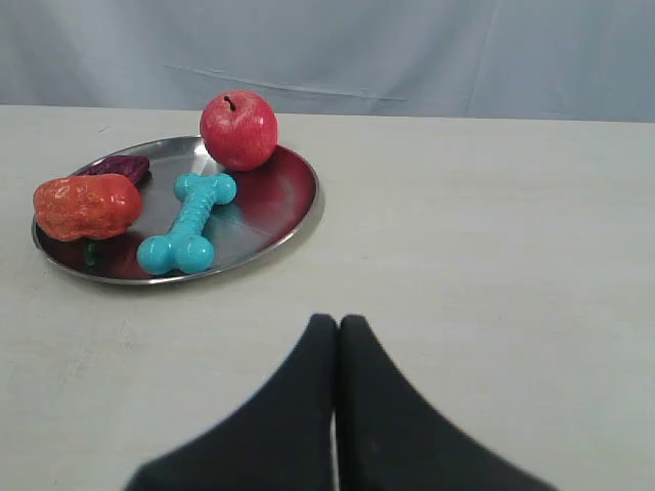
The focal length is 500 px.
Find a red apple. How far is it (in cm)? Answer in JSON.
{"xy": [237, 130], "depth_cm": 51.3}
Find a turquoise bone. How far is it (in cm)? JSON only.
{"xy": [190, 225], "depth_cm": 43.4}
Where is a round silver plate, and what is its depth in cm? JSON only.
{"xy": [285, 206], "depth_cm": 49.5}
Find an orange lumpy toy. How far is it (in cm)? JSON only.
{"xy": [87, 206], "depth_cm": 40.8}
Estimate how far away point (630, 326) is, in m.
0.362
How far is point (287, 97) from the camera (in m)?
1.103
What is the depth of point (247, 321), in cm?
37.6
